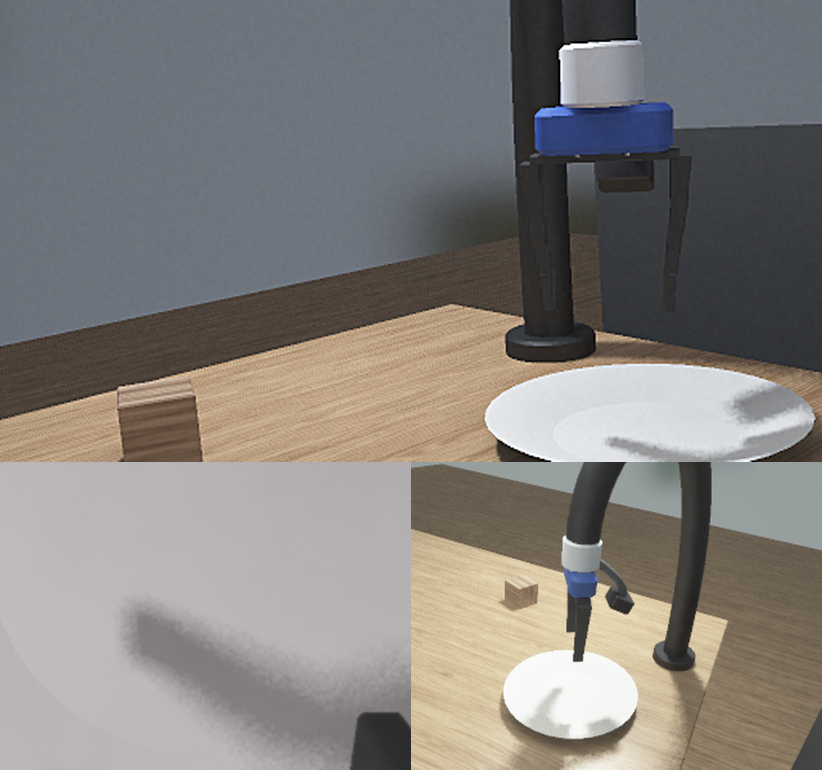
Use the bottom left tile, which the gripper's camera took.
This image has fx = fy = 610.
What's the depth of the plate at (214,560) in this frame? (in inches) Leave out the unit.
7.2

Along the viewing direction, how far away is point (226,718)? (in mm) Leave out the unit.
204

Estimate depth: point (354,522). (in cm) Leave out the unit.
17.9

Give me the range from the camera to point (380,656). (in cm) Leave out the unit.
19.7

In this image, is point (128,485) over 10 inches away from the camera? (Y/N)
N

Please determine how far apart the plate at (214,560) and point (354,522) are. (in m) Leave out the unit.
0.042

